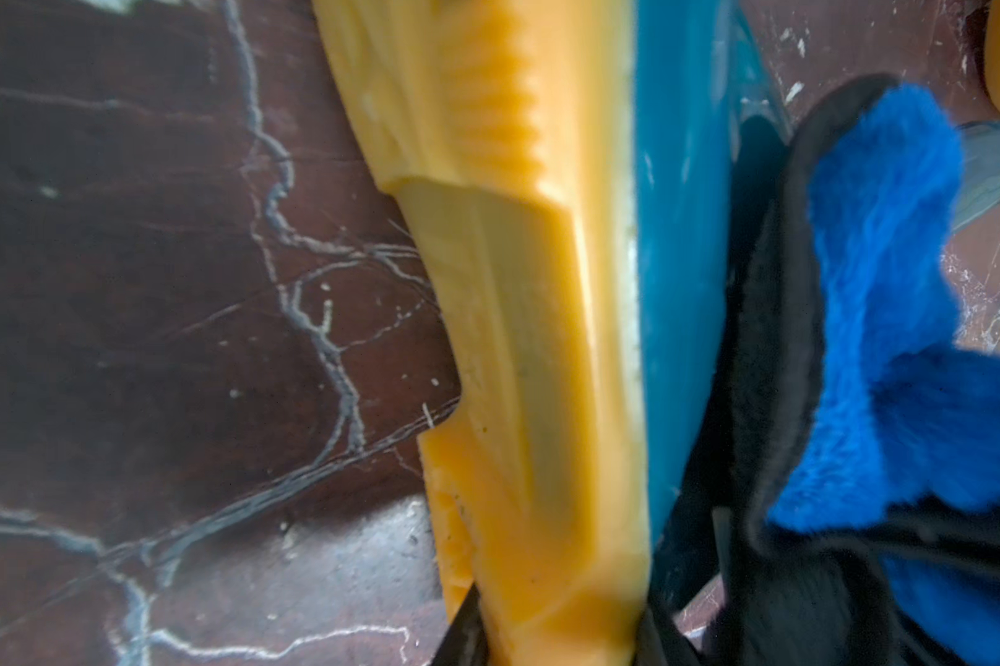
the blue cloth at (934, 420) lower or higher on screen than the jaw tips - Higher.
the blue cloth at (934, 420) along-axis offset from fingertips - 0.6 centimeters.
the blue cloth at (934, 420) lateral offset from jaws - 7.5 centimeters to the right.
